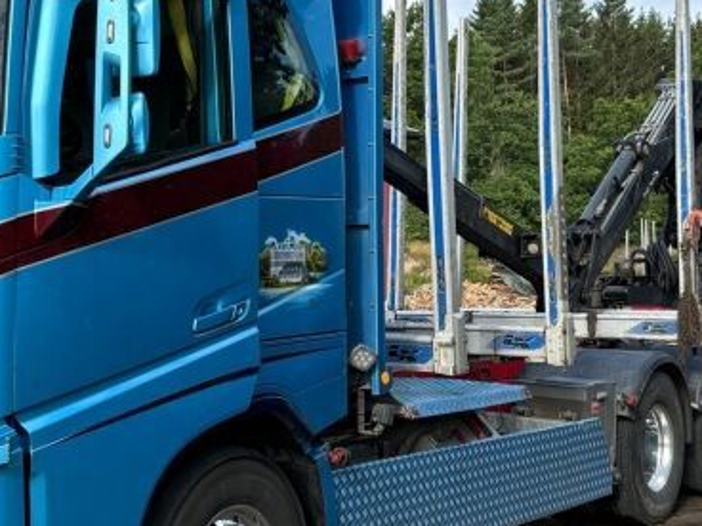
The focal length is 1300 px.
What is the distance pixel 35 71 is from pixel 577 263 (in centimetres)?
693

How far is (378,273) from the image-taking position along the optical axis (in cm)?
598

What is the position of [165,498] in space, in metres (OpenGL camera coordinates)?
(-0.68, -0.86, -4.74)

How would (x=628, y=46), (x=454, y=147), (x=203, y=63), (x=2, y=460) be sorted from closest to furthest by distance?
(x=2, y=460)
(x=203, y=63)
(x=454, y=147)
(x=628, y=46)

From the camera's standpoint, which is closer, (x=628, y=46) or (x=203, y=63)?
(x=203, y=63)

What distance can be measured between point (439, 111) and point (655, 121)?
5.38m

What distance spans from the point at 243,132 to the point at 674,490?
5.35m

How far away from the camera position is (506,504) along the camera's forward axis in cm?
705

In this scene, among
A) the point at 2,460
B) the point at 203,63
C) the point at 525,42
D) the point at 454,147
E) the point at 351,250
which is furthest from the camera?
the point at 525,42

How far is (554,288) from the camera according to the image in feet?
24.7

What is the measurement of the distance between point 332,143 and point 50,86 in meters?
1.81

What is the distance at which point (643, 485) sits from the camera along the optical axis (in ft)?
28.9

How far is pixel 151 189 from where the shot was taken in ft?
15.2

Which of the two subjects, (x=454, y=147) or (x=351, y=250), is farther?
(x=454, y=147)

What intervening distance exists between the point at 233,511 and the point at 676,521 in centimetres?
500

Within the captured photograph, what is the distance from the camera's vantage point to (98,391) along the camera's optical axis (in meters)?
4.40

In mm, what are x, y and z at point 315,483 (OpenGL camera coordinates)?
(-151, -932, -5497)

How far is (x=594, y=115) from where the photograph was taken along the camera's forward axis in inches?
2055

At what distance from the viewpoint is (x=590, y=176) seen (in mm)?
25581

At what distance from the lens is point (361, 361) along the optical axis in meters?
5.90

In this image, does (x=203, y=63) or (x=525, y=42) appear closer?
(x=203, y=63)

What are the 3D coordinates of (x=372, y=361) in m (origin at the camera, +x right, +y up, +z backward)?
(0.10, -0.44, -5.89)

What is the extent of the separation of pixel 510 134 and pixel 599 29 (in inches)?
1140
